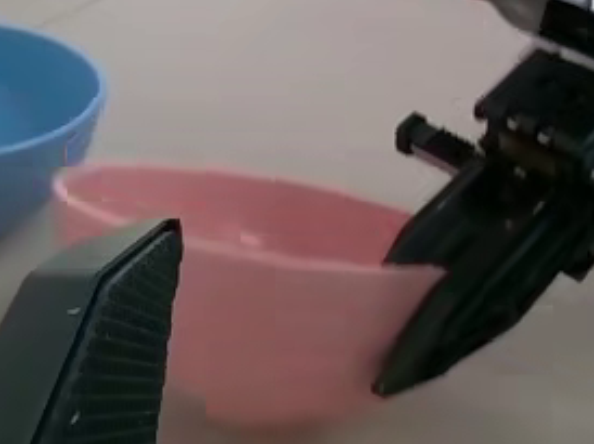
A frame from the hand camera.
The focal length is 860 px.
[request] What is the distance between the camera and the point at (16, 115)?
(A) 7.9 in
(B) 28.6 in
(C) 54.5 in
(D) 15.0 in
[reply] (D)
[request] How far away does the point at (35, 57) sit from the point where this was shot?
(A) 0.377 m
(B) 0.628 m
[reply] (A)
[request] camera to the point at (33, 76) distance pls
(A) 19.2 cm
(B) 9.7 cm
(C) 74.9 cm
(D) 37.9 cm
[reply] (D)
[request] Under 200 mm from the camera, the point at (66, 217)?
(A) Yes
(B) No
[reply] (B)
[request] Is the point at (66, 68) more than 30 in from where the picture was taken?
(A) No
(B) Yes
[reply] (A)
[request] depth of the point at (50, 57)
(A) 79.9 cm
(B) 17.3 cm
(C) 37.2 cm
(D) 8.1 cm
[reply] (C)
